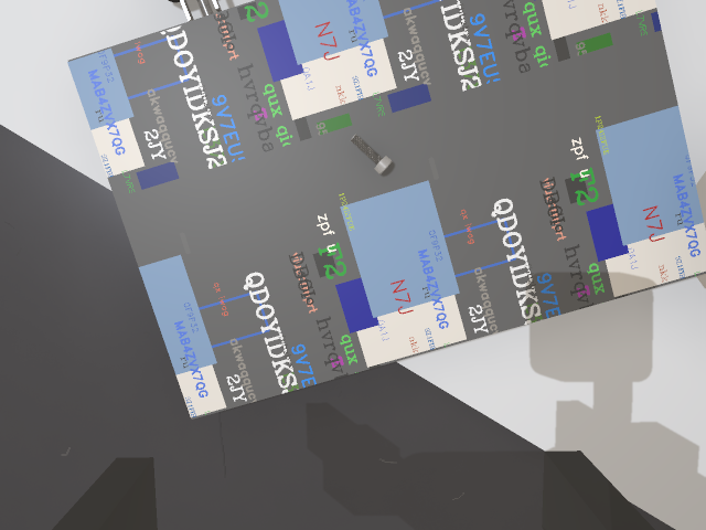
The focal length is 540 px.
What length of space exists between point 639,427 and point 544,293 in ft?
0.312

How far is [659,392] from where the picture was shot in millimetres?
266

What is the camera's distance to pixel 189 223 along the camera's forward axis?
9.29 inches

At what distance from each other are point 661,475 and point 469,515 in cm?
9.8

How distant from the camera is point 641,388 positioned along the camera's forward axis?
26.6cm

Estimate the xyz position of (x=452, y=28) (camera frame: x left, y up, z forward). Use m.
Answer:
(-0.042, 0.099, 0.225)

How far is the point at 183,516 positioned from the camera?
0.280 metres

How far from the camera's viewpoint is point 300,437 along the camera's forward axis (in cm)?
27.4

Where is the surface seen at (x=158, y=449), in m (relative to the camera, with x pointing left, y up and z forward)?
(0.100, -0.095, 0.276)

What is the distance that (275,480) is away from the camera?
0.910ft

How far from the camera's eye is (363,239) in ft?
0.774

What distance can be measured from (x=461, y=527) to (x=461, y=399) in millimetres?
70

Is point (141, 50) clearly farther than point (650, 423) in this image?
No

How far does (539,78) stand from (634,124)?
0.045 metres

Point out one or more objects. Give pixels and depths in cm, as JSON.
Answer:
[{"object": "book", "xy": [417, 248], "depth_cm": 23.6}, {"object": "bolt", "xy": [371, 154], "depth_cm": 22.6}]

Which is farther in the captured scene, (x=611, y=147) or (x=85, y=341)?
(x=85, y=341)

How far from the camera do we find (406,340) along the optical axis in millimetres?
241
